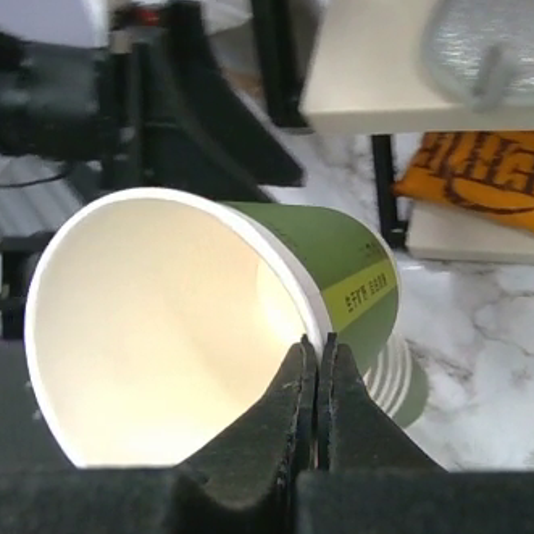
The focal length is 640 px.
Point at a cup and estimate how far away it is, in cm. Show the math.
Position in the image: (171, 299)
Edges: (26, 328), (391, 328)
Apparent span = 391 - 26 = 365 px
Physical span ≈ 10.2 cm
Distance from the camera = focal length × physical span / apparent span = 640 × 10.2 / 365 = 17.9 cm
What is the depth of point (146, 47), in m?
0.251
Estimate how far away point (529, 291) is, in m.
0.492
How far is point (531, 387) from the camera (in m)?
0.470
